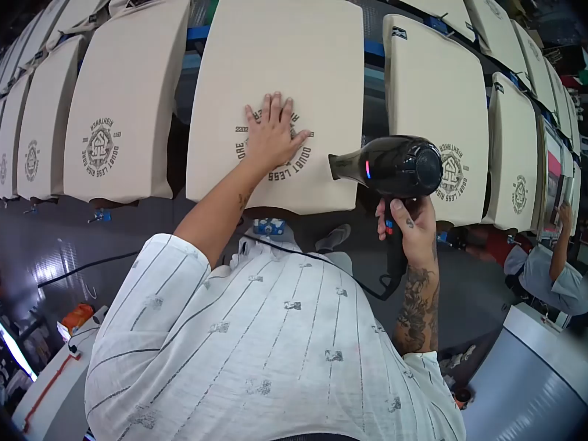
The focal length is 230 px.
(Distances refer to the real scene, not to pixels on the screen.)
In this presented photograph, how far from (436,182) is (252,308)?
27.0 centimetres

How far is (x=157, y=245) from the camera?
0.275 meters

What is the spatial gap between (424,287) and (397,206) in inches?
5.45

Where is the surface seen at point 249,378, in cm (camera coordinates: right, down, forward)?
(-3.8, 13.4, 15.4)

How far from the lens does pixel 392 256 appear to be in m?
0.320

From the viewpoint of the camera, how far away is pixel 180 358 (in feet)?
0.499

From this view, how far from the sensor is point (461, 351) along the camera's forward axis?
1854 millimetres

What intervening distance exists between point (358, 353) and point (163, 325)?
8.55 inches

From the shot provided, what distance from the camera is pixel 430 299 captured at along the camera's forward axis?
0.296 metres

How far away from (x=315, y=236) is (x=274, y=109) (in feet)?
3.314

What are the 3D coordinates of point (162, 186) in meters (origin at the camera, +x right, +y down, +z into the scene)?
(-0.349, -0.089, 0.522)

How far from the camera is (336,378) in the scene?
0.185 meters

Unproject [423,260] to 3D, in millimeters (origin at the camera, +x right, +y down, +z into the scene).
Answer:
(182, 57, 277)

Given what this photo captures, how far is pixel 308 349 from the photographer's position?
20.8cm

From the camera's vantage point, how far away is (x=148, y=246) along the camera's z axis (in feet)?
0.890

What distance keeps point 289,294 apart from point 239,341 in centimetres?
10.9

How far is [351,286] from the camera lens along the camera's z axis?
0.365m
